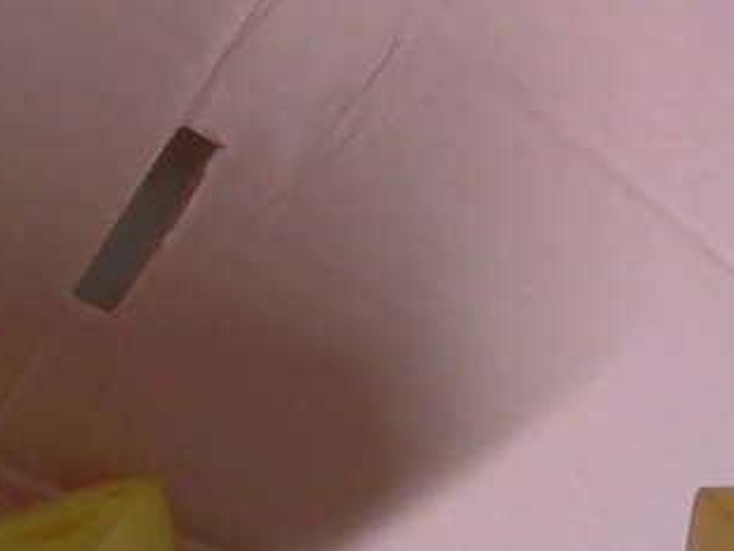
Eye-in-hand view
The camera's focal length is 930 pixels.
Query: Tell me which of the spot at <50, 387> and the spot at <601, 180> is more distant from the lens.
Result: the spot at <601, 180>
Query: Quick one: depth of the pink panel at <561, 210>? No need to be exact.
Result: 0.12 meters
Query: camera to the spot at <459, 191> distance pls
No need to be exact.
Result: 0.11 meters
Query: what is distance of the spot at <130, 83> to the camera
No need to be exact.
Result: 0.10 meters
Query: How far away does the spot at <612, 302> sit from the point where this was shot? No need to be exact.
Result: 0.13 meters
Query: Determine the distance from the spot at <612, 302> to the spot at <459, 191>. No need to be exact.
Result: 0.03 meters
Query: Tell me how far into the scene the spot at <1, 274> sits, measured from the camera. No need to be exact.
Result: 0.09 meters
